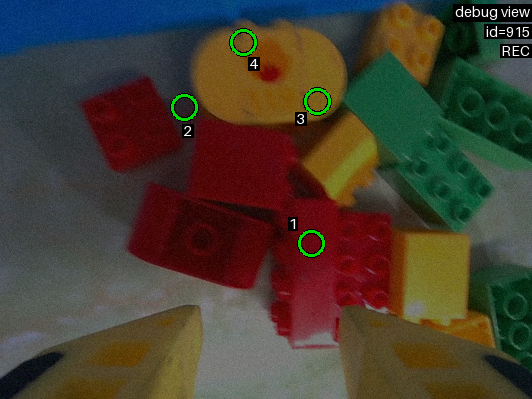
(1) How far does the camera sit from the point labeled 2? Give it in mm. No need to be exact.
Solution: 159
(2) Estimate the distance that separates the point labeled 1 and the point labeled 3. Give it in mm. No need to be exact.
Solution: 60
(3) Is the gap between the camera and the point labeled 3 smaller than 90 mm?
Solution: No
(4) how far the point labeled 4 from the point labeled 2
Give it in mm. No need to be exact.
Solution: 45
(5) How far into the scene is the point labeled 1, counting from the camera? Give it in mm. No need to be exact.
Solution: 138
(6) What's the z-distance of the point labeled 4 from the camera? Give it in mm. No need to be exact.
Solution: 132
